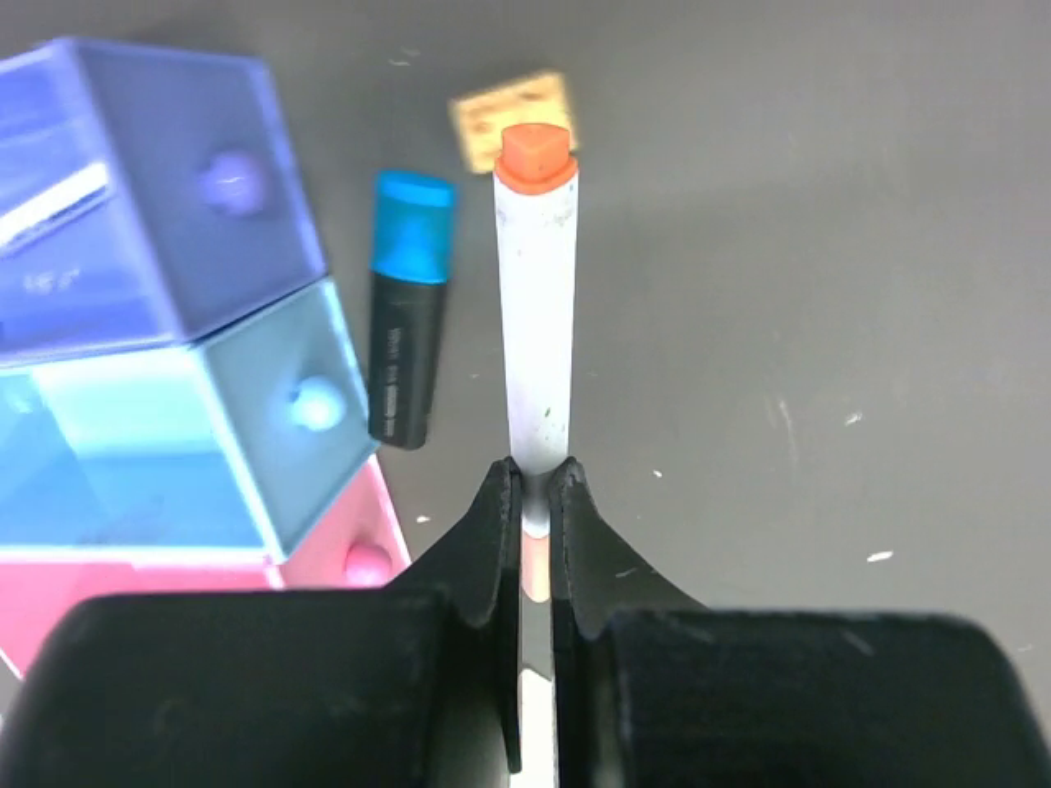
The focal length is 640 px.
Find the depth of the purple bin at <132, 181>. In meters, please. 0.158 meters
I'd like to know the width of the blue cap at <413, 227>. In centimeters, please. 2.5 centimeters
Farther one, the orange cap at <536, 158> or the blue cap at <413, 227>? the blue cap
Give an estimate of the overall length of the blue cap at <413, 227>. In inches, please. 1.4 inches
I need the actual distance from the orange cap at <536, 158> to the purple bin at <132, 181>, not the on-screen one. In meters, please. 0.123 meters
